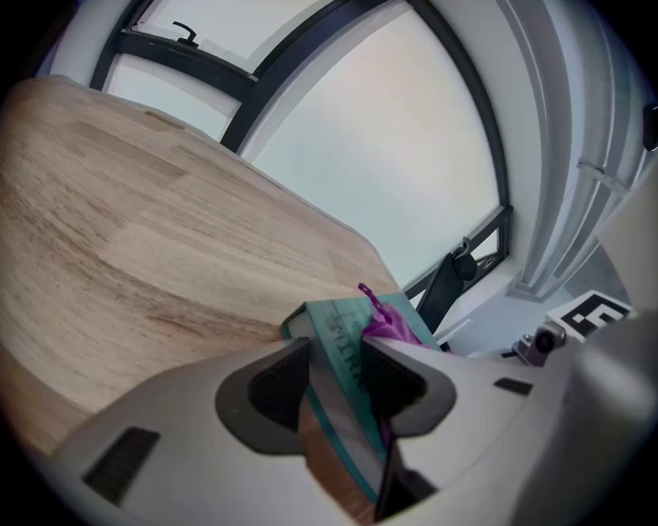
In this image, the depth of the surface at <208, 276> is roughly 105 mm.
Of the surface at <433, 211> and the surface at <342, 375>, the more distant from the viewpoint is the surface at <433, 211>.
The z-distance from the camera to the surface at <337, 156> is 618 mm.
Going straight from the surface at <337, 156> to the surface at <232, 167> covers 532 mm.
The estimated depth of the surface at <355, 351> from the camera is 111 mm.
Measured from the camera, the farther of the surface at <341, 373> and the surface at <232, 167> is the surface at <232, 167>.
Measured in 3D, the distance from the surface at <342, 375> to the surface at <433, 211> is 1052 mm.
